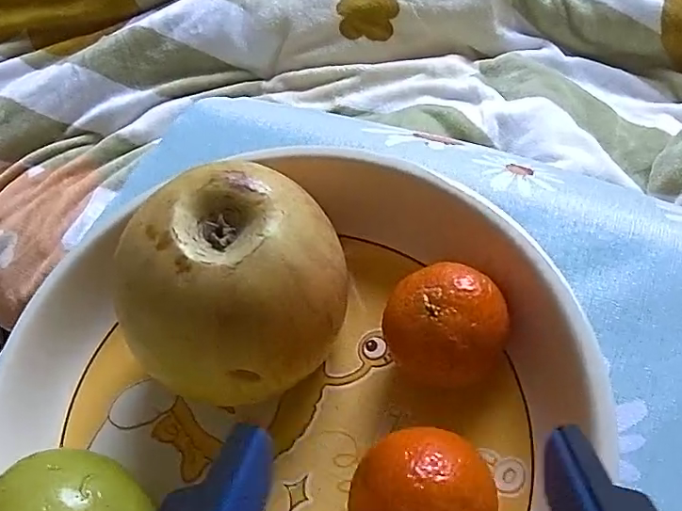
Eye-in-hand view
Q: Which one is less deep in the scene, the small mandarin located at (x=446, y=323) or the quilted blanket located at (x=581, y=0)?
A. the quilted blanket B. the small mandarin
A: B
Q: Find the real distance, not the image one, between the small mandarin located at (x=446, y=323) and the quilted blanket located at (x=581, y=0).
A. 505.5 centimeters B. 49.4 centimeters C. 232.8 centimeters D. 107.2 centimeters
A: B
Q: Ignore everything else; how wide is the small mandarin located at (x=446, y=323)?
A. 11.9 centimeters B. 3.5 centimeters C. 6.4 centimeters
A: B
